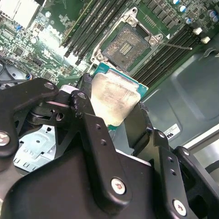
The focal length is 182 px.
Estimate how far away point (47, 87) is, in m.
0.102
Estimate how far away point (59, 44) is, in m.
0.285
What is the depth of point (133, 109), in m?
0.155
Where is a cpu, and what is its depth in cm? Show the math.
Location: (112, 98)
Opposite edges: (92, 80), (131, 110)
Size in the image = √((131 - 92)² + (110 - 80)²) = 49 px
Physical size ≈ 4.2 cm
Depth = focal length · physical size / size in the image = 182 · 4.2 / 49 = 15.6 cm
